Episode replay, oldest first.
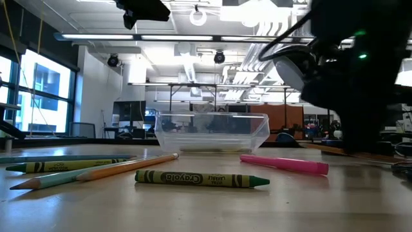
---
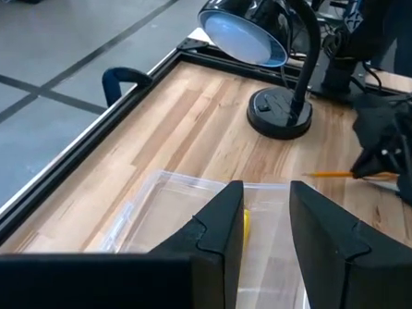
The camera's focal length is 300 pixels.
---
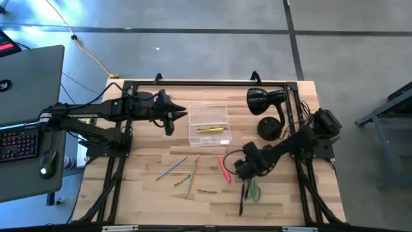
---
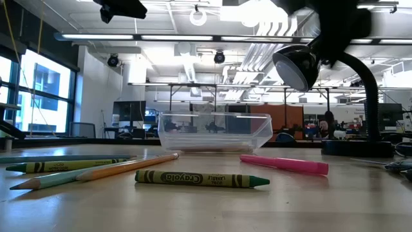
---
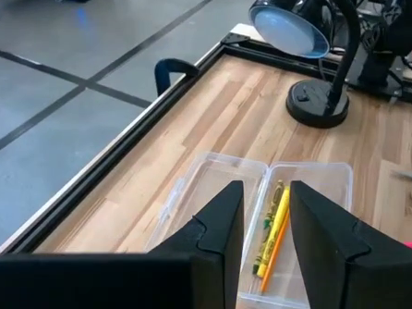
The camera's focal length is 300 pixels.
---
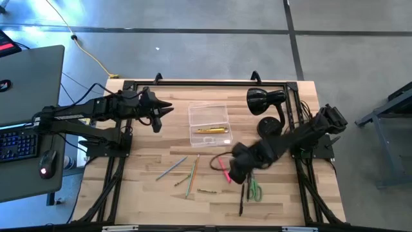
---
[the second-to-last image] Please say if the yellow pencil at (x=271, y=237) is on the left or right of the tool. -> right
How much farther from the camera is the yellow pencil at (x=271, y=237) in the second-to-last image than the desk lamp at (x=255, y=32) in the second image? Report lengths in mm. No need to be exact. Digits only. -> 57
